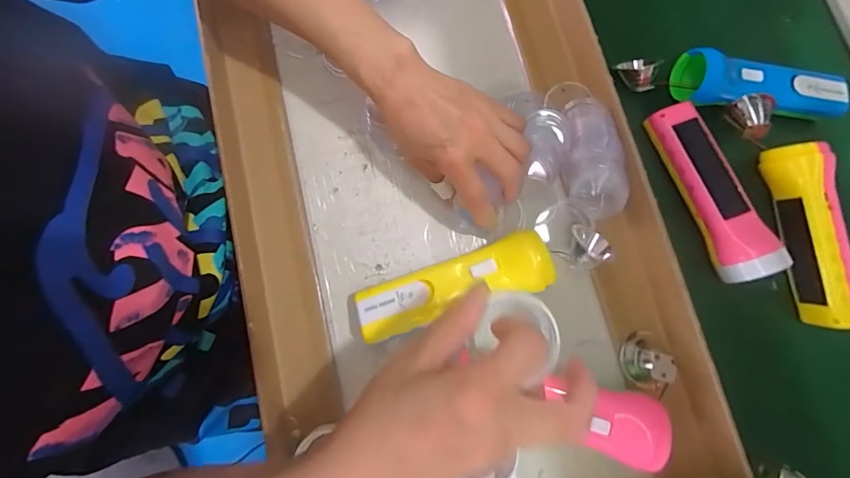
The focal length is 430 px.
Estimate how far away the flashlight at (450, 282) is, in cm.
34.8
